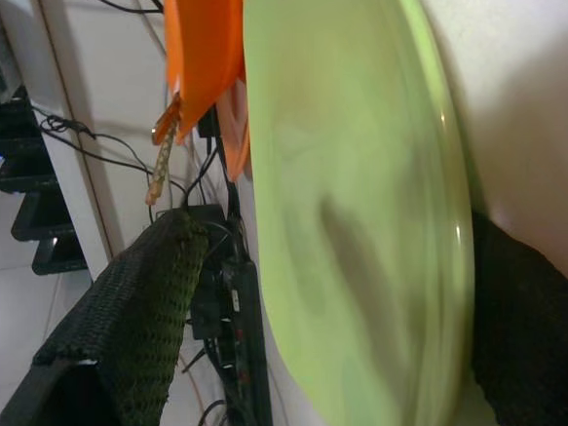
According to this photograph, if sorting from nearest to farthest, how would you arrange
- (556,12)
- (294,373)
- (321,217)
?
(556,12) < (321,217) < (294,373)

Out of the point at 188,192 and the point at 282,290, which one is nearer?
the point at 282,290

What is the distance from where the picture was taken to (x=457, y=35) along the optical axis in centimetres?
8.5

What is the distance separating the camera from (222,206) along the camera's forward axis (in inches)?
23.06

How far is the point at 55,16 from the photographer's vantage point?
46.5 centimetres

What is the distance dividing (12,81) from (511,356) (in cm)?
56.2

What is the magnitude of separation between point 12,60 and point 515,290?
56.7cm

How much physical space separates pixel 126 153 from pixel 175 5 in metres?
0.389

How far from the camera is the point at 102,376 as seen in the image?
0.191ft

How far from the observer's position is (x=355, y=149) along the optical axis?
0.137 m

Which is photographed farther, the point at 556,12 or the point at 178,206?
the point at 178,206

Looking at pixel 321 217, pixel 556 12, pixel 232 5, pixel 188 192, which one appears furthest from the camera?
pixel 188 192

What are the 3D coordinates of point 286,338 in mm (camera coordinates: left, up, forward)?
(-2, -78, 242)

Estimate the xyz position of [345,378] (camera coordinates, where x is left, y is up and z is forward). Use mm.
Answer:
(-27, -72, 170)

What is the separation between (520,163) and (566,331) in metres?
0.033

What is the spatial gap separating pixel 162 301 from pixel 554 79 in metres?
0.084

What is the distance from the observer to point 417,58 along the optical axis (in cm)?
8.6

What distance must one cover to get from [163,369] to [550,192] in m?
0.082

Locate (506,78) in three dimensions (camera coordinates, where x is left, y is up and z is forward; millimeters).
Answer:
(-45, 27, 78)

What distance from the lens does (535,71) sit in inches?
2.89

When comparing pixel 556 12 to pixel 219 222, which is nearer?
pixel 556 12

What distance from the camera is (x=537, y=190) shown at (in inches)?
2.96

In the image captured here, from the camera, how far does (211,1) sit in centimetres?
27.6
